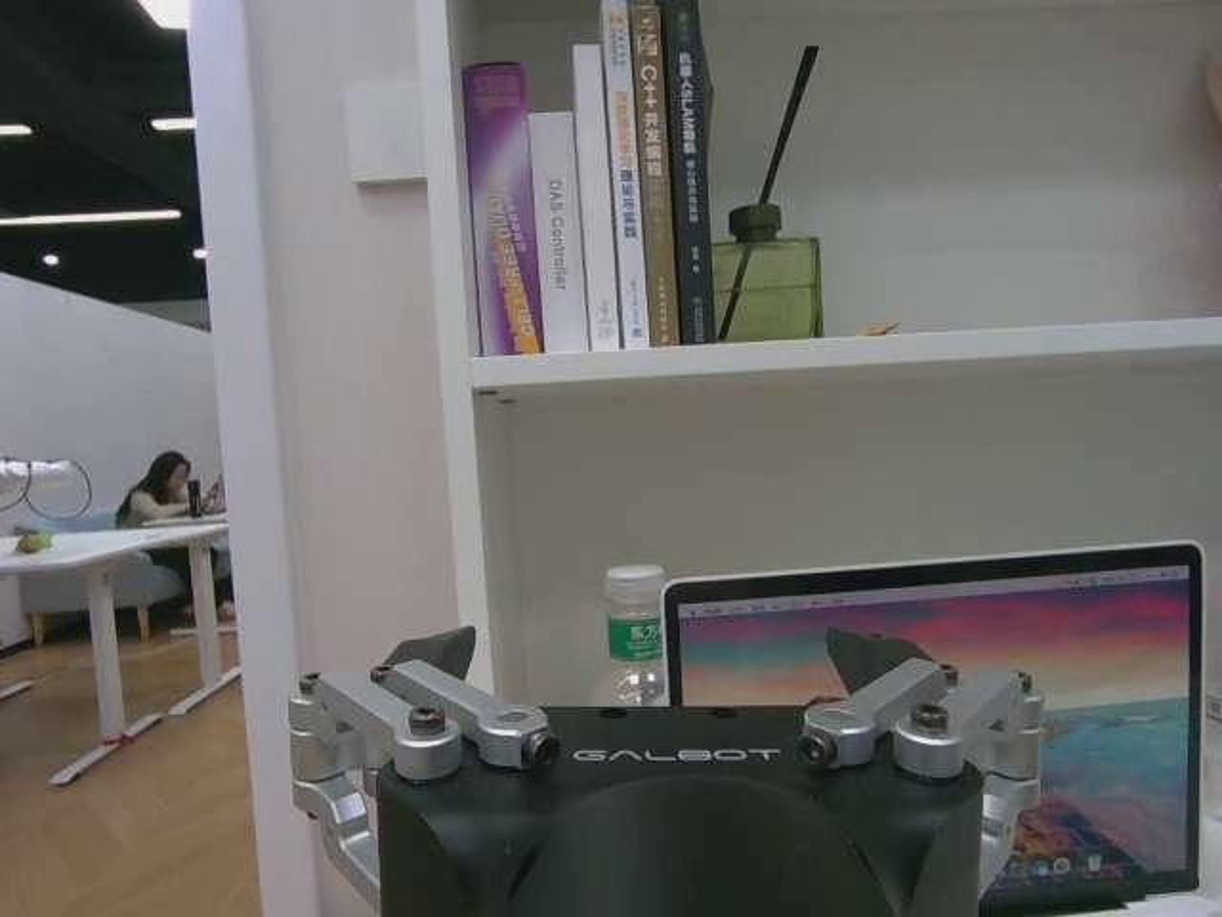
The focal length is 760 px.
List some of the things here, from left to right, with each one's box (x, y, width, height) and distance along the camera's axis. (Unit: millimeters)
white table: [0, 523, 241, 262], 2695 mm
blue sofa chair: [17, 512, 212, 134], 4298 mm
purple book: [464, 63, 80, 292], 505 mm
white book: [529, 113, 61, 239], 507 mm
white book: [573, 44, 48, 308], 501 mm
white book: [601, 0, 48, 350], 500 mm
clear plastic bottle: [605, 564, 61, 143], 484 mm
brown book: [630, 2, 50, 344], 503 mm
black book: [661, 0, 55, 344], 504 mm
laptop: [664, 544, 539, 367], 408 mm
green glass diffuser bottle: [712, 203, 111, 139], 573 mm

